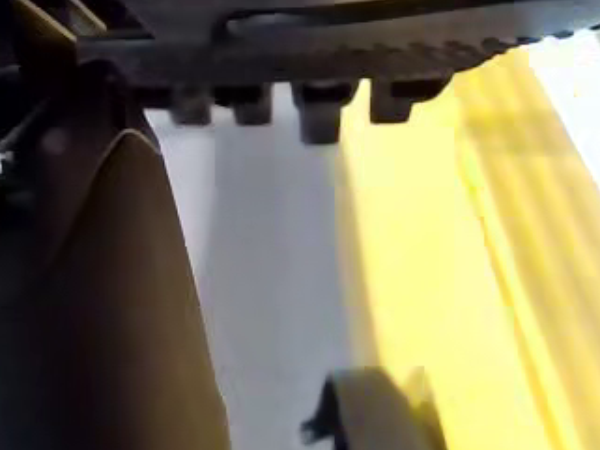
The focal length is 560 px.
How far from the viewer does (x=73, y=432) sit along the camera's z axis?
0.061 meters

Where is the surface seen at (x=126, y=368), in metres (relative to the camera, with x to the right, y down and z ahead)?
(-0.020, 0.017, 0.067)

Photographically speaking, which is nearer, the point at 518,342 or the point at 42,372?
the point at 42,372

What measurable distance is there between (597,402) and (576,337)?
0.015 meters

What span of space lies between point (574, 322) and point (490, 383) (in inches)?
1.28

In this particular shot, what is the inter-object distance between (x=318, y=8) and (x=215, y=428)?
0.067 meters

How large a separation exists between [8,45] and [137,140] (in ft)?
0.068

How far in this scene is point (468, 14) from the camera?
0.064 metres

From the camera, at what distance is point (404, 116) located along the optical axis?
0.110 metres

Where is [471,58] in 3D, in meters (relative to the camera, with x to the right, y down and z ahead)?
(0.023, -0.023, 0.078)

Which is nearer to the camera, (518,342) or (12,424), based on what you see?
(12,424)

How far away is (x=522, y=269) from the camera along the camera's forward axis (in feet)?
0.536

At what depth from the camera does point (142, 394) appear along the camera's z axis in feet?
0.231

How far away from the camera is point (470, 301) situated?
186mm

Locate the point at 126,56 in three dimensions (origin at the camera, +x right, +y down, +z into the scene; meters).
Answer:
(-0.024, -0.023, 0.073)

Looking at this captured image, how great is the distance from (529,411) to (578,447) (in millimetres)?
14

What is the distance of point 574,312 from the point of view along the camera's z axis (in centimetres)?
15.9

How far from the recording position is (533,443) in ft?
0.517

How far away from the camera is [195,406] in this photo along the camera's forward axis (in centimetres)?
8.4

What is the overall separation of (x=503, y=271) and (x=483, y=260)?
0.010m

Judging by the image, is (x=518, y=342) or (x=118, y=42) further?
(x=518, y=342)
